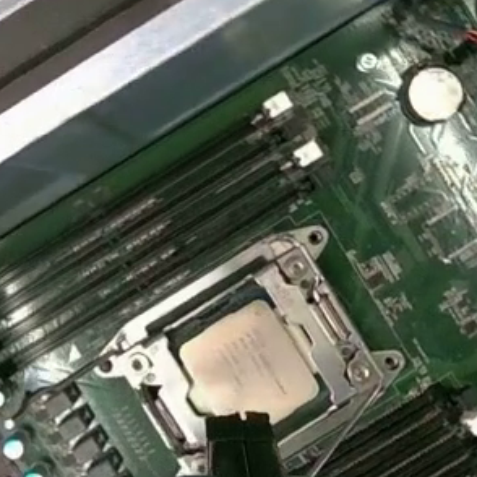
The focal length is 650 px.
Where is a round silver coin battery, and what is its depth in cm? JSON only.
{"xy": [432, 93], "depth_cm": 24.0}
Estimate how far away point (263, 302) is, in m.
0.24
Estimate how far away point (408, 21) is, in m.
0.24
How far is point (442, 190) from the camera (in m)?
0.24
